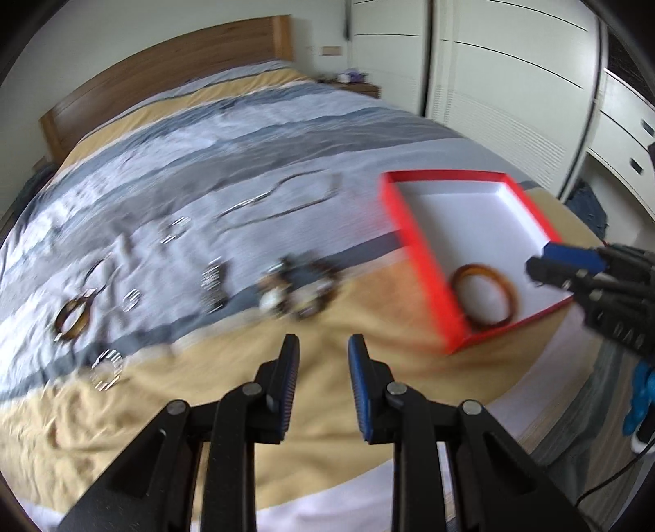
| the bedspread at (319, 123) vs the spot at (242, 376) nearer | the spot at (242, 376) |
